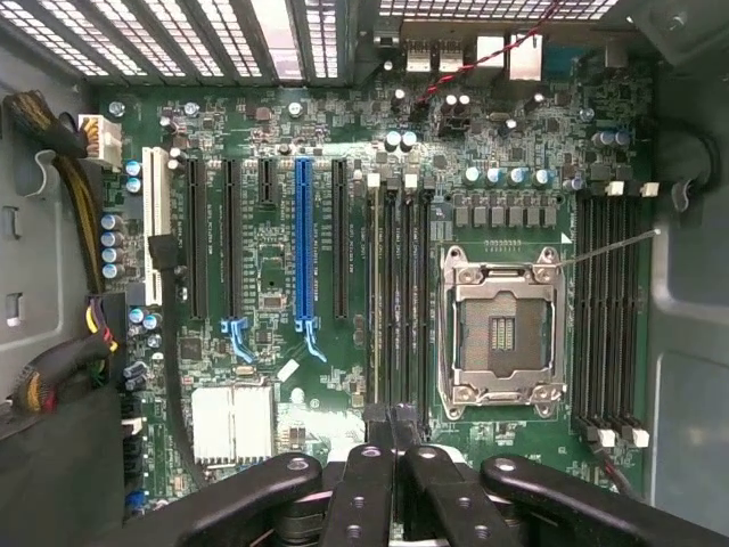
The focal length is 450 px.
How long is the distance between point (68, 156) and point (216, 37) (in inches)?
3.48

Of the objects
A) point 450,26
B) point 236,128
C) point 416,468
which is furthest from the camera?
point 236,128

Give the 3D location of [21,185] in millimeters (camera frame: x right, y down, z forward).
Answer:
(-155, -43, 201)

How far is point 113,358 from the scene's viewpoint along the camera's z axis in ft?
0.786

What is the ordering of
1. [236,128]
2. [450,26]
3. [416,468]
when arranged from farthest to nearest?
[236,128] > [450,26] > [416,468]

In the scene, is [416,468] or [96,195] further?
[96,195]

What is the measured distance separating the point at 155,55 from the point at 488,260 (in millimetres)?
205

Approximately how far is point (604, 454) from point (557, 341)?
6.6 centimetres

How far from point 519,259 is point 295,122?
0.501 ft

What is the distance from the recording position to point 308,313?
251 mm

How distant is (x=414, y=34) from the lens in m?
0.232

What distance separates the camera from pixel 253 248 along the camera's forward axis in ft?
0.846

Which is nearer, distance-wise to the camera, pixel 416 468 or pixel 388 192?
pixel 416 468

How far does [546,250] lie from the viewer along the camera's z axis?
0.865ft

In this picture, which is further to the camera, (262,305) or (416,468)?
(262,305)

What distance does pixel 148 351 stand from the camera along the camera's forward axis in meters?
0.259

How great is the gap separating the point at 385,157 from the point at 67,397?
0.200 metres

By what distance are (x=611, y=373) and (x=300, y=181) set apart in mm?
213

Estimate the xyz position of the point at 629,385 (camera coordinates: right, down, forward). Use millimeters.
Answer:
(160, 64, 266)

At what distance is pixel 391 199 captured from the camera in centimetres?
25.4

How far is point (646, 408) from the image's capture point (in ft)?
0.888

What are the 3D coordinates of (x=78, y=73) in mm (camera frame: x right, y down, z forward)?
(-150, -108, 233)

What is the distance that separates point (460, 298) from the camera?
25.8 centimetres
